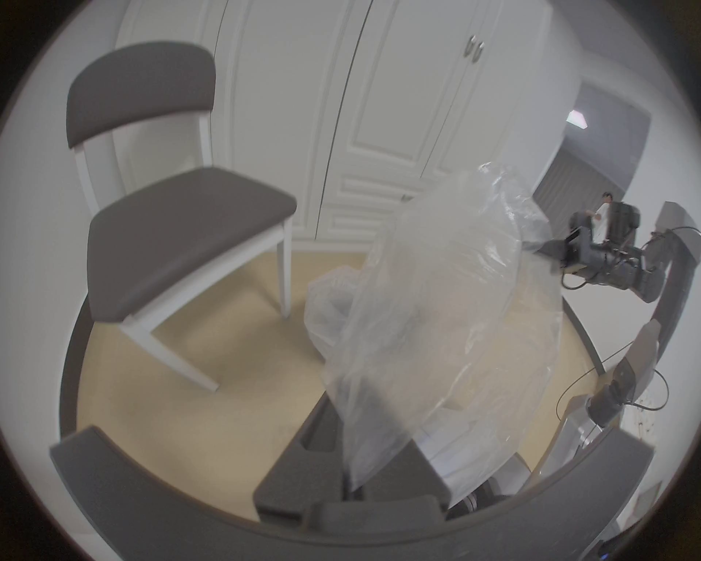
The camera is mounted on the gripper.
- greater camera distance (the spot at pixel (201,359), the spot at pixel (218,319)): the spot at pixel (218,319)
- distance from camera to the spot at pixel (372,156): 61.7 cm
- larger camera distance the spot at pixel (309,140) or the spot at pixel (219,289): the spot at pixel (219,289)
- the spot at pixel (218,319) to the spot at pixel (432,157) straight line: 102.5 cm
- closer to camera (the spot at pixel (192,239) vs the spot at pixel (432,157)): the spot at pixel (192,239)
